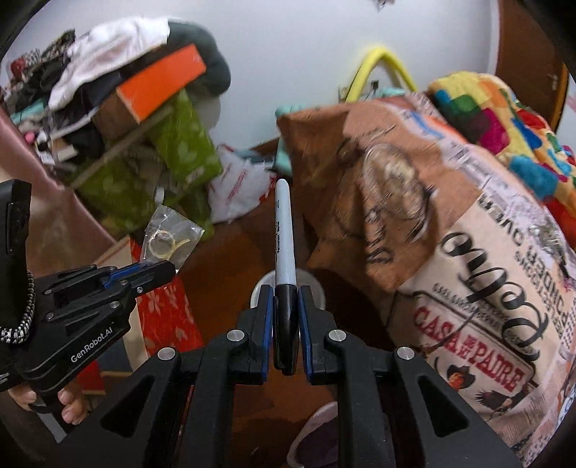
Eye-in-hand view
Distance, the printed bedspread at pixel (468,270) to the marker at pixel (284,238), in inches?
Around 11.7 inches, point to point.
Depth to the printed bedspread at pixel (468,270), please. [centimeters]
It's 23.9 centimeters away.
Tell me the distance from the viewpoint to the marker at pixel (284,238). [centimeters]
About 13.4 centimeters.
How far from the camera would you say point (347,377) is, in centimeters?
Estimated at 5.9 centimeters.
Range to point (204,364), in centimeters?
I'd estimate 6.4 centimeters.
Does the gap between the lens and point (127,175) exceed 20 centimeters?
yes
